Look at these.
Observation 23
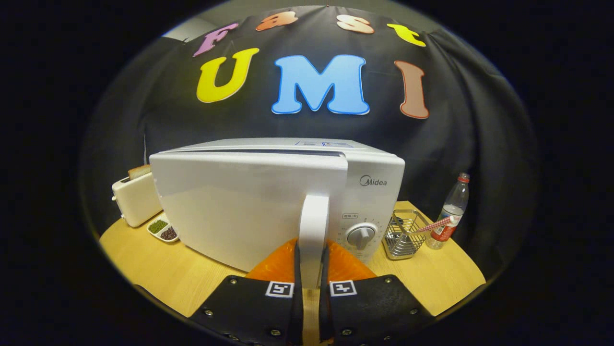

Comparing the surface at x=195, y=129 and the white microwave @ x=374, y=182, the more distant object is the surface at x=195, y=129.
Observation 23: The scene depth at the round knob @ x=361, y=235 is 7.0in.
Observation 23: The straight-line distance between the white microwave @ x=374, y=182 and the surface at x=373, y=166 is 0.8in.
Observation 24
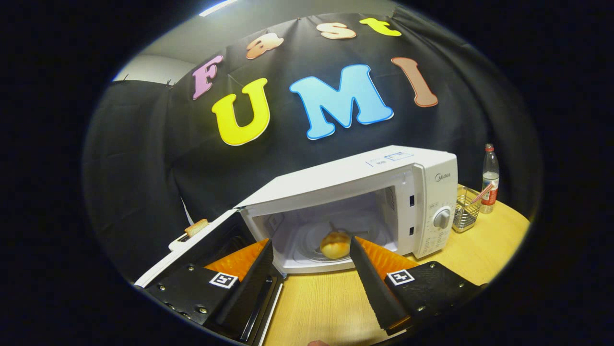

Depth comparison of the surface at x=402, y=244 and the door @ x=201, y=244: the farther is the surface at x=402, y=244.
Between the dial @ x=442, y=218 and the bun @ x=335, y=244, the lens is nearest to the dial.
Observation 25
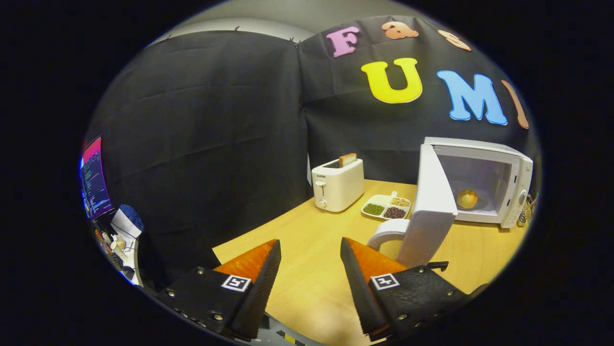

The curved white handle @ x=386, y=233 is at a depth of 4.4in.
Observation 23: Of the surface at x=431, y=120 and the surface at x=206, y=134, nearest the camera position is the surface at x=431, y=120.
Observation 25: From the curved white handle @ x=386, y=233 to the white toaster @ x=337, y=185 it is 13.6in.
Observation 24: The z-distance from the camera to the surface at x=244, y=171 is 24.8in.
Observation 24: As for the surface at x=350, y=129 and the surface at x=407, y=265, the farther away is the surface at x=350, y=129.
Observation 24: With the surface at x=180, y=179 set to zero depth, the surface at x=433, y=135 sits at -7.6in.
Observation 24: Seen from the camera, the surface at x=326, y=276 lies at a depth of 10.8in.
